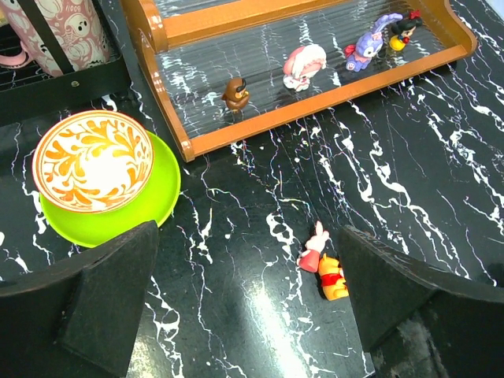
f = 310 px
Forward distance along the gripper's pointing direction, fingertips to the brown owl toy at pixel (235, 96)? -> 23.7 cm
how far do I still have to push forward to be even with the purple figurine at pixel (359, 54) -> 33.2 cm
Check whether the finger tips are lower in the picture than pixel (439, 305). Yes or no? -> No
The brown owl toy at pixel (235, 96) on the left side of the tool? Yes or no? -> Yes
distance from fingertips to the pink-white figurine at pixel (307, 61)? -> 29.2 cm
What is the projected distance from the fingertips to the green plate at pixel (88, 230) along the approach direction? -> 9.9 cm
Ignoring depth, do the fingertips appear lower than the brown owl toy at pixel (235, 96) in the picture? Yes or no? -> Yes
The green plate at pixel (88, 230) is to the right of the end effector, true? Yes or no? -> No
